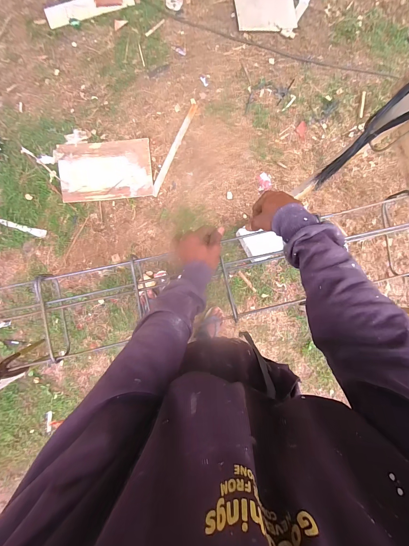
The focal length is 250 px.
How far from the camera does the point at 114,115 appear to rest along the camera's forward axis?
1356 millimetres

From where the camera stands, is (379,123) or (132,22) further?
(132,22)

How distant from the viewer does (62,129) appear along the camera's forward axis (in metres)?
1.329

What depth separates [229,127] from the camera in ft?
4.533

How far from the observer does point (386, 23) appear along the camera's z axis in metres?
1.500

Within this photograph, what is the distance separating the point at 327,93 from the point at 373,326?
5.419ft

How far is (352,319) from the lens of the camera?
32.6 centimetres

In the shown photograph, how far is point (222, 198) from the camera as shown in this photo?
1388 millimetres

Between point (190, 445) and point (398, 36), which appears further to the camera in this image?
point (398, 36)

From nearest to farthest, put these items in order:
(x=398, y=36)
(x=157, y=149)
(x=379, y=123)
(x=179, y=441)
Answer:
(x=179, y=441) → (x=379, y=123) → (x=157, y=149) → (x=398, y=36)

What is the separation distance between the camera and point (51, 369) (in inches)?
50.13

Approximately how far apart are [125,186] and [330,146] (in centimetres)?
118.1

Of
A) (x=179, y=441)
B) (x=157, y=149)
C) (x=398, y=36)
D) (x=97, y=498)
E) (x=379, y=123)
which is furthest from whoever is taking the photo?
(x=398, y=36)

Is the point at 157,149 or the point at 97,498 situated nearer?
the point at 97,498

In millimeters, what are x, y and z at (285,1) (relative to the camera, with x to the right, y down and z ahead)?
(462, -1545, 1436)

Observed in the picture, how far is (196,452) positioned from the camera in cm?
22.6

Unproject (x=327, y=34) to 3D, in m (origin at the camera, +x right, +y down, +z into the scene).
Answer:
(0.717, -1.390, 1.468)

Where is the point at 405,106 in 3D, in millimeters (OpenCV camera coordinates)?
(481, -399, 603)

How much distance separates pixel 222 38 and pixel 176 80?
0.357 metres

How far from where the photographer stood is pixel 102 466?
0.750 feet

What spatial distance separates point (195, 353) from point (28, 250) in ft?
4.046

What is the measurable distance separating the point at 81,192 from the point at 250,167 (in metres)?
0.915

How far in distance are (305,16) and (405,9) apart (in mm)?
655
